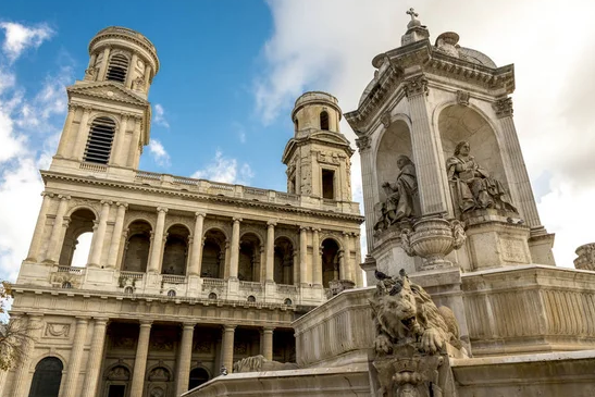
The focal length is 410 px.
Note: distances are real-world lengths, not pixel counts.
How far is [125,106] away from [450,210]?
28.7 meters

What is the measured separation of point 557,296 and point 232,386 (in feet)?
13.3

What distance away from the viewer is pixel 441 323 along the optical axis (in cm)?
391

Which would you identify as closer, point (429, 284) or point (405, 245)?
point (429, 284)

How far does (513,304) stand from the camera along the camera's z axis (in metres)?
5.05

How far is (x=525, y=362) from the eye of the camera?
11.3 ft

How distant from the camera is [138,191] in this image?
90.1ft

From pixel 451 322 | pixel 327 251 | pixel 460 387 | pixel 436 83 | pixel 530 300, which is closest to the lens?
pixel 460 387

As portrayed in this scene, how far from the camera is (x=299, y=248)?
97.3ft

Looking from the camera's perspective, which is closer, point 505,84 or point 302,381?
point 302,381

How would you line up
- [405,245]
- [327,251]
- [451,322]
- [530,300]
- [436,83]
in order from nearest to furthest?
[451,322]
[530,300]
[405,245]
[436,83]
[327,251]

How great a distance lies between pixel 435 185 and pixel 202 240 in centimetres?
2342

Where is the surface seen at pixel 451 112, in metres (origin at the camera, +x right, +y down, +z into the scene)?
(3.09, -1.72, 8.22)

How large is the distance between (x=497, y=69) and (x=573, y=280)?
4.96 metres

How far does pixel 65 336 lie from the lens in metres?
23.0

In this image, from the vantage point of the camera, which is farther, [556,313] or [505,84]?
[505,84]

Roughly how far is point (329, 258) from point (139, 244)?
46.4 ft

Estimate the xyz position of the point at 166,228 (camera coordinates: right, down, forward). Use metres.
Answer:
(-8.73, 2.05, 27.89)

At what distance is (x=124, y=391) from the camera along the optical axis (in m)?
25.1

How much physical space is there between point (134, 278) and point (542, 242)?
931 inches

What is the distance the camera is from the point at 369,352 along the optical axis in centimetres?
367

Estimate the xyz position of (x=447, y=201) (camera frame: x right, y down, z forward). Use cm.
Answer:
(254, 6, 693)

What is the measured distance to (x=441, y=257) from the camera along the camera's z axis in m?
5.76
